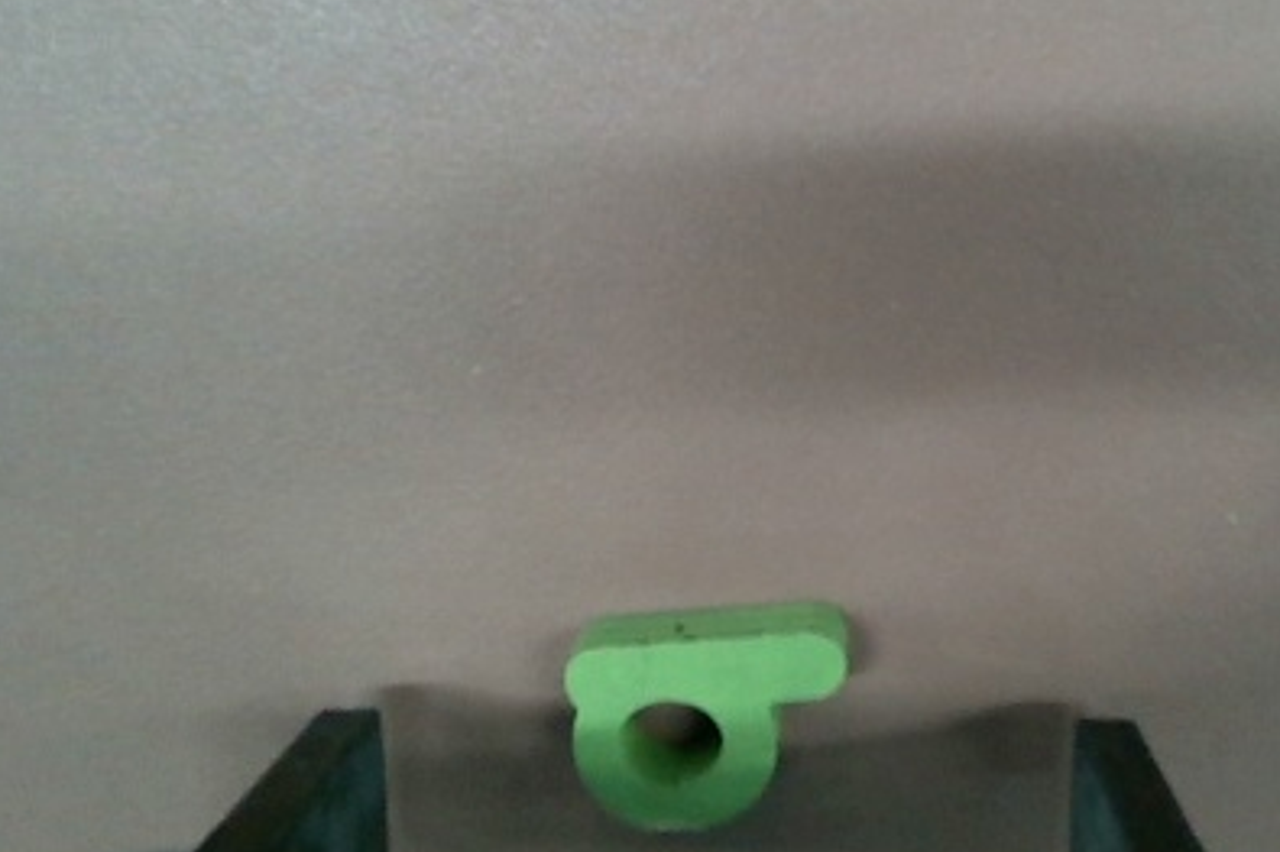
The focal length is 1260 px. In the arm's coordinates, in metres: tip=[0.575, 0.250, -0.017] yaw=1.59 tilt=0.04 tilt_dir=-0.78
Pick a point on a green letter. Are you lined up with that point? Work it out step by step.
Green letter: at (691, 704)
Where the gripper would land: (738, 753)
Error right in the picture ≈ -0.005 m
Error up in the picture ≈ 0.012 m
Picture right, in the arm's axes = (cos(yaw), sin(yaw)) = (cos(1.59), sin(1.59)) = (-0.019, 1.000)
Picture up, in the arm's axes = (-sin(yaw), cos(yaw)) = (-1.000, -0.019)
Move = error right · picture right + error up · picture up = -0.005 · (-0.019, 1.000) + 0.012 · (-1.000, -0.019) = (-0.012, -0.005) m
New position = tip + move = (0.575, 0.250) + (-0.012, -0.005) = (0.563, 0.245) m
Distance to move = √((-0.012)² + (-0.005)²) = 0.013 m
Lined up (within 0.02 m)? 0.013 < 0.02, so yes
